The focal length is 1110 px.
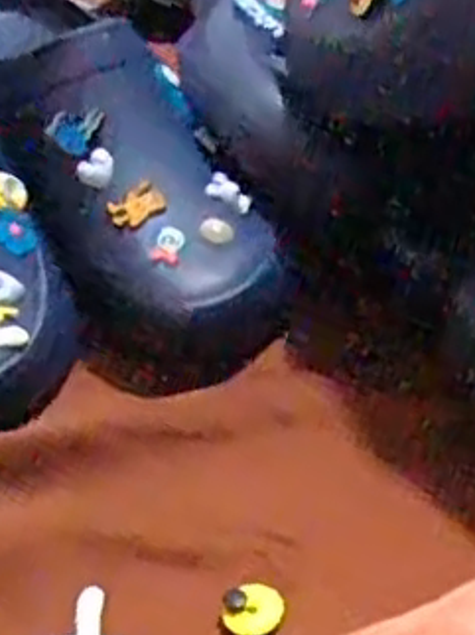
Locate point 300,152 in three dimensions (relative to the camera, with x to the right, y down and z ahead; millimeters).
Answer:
(33, -87, 584)

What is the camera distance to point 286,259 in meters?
0.58

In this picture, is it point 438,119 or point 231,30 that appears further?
point 231,30

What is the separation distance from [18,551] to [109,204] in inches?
7.01

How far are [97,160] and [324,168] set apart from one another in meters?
0.12

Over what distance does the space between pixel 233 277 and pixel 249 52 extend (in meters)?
0.14

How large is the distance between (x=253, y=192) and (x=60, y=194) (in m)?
0.10

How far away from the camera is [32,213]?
1.921ft

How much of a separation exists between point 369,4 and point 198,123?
142 millimetres

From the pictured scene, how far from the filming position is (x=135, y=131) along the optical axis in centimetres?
58.7

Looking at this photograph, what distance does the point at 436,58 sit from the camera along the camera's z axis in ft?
1.65

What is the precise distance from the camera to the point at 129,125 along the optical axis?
58.8 cm

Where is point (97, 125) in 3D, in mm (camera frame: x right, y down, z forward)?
(-72, -99, 578)

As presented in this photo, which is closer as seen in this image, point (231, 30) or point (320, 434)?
point (320, 434)

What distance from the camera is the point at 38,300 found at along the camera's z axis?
0.56m

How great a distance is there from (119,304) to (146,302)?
1.5 centimetres

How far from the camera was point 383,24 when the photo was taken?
0.50 m

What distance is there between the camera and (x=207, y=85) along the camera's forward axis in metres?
0.62

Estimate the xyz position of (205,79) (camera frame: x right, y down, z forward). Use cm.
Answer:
(-1.7, -13.3, 62.6)

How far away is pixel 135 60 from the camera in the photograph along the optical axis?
0.61 m
